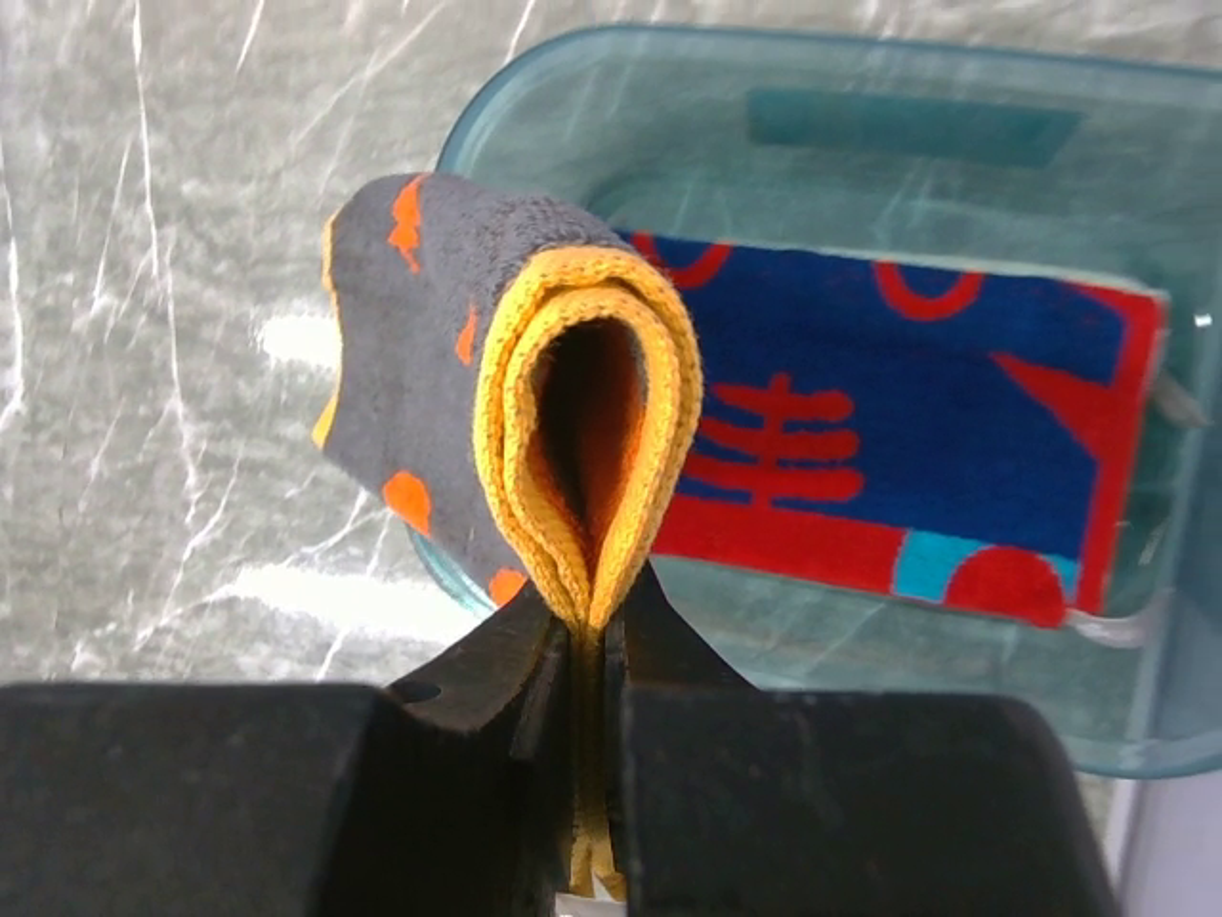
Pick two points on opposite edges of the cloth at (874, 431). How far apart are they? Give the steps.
Actual span: about 12.3 cm
Endpoints: (852, 587), (899, 266)
Span in pixels = sqrt((899 - 852)^2 + (587 - 266)^2) = 324 px
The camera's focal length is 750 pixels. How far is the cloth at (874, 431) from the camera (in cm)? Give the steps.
Distance = focal length * actual span / span in pixels = 750 * 12.3 / 324 = 28.5 cm
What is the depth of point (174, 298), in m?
0.425
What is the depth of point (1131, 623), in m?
0.266
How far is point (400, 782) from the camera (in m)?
0.038
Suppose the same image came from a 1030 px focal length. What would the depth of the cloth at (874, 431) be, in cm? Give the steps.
Distance = focal length * actual span / span in pixels = 1030 * 12.3 / 324 = 39.1 cm
